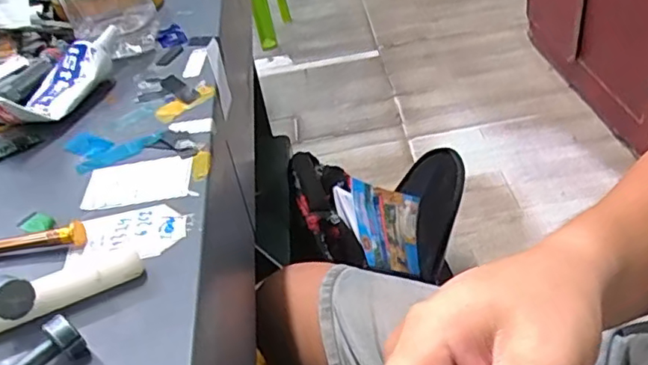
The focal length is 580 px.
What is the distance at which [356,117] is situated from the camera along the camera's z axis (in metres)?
1.750

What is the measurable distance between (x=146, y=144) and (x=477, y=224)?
1.028m

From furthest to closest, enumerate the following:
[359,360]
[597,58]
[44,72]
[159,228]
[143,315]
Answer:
[597,58] → [359,360] → [44,72] → [159,228] → [143,315]

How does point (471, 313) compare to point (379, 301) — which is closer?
point (471, 313)

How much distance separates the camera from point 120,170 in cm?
34.8

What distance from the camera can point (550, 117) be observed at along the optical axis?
5.155ft

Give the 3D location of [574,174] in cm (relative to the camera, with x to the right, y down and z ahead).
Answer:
(58.9, -1.5, 136.1)

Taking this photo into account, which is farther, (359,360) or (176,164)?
(359,360)

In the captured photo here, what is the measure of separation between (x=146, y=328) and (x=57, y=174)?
15.1 cm

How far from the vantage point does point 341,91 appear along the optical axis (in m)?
1.874

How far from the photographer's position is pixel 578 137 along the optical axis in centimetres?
147.5

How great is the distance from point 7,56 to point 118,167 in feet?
0.643

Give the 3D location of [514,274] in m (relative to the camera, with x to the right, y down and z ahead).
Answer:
(0.079, 0.039, 0.237)

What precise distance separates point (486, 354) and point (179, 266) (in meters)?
0.149

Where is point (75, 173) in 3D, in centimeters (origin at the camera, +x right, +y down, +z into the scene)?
(-14.8, -0.4, 35.6)

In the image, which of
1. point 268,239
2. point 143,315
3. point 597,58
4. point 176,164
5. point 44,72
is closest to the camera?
point 143,315

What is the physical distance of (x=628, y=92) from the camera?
1379 mm

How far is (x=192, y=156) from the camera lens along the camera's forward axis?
1.147 feet

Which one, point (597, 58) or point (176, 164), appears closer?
point (176, 164)

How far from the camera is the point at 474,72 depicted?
1.790 m

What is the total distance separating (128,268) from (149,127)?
14.0cm

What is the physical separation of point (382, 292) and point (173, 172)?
26.2 cm

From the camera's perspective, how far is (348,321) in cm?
50.8
